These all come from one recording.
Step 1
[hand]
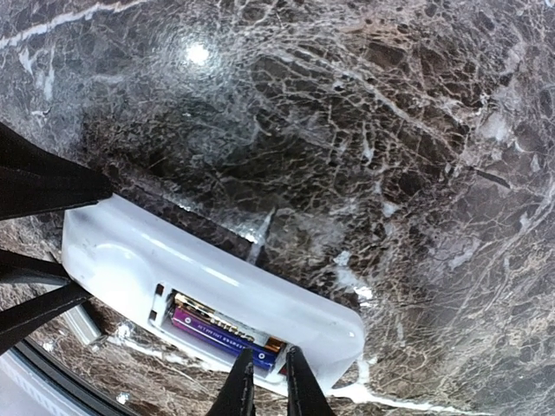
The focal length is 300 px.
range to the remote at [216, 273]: 10 cm
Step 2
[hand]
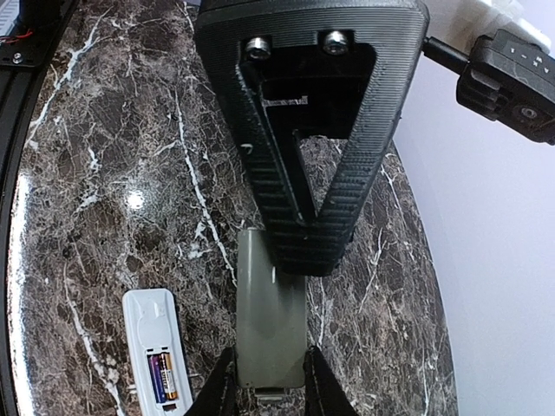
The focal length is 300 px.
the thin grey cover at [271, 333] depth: 9 cm
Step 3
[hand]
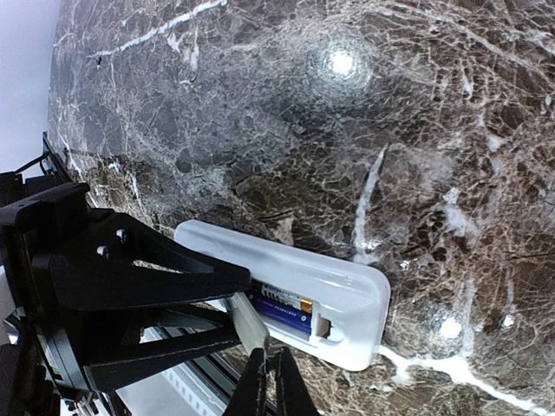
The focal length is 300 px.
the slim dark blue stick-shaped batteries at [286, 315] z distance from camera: 13 cm
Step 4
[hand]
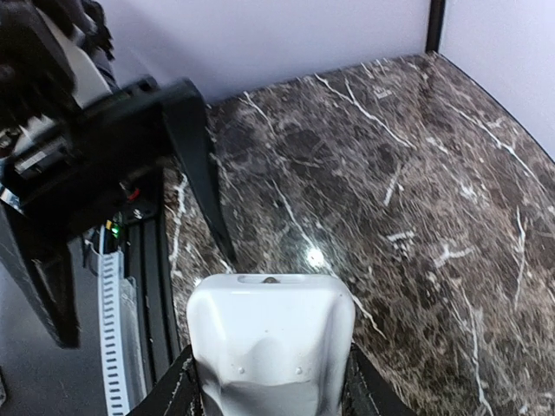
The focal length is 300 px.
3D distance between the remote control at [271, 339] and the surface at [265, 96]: 58 cm
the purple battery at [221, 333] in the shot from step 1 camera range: 10 cm
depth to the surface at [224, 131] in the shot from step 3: 16 cm
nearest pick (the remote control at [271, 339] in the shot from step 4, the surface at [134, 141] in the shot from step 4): the remote control at [271, 339] in the shot from step 4
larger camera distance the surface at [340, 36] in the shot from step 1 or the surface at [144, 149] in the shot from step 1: the surface at [144, 149] in the shot from step 1
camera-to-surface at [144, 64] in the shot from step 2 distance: 36 cm
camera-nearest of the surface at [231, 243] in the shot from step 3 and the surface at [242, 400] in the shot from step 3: the surface at [242, 400] in the shot from step 3
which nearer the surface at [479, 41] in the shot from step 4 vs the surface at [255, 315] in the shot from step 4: the surface at [255, 315] in the shot from step 4
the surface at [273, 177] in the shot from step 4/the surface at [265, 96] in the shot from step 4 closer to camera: the surface at [273, 177] in the shot from step 4
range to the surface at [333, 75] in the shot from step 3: 11 cm
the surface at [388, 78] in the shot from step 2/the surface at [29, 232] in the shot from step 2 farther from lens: the surface at [29, 232] in the shot from step 2
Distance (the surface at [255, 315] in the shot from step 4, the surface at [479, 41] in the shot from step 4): 76 cm
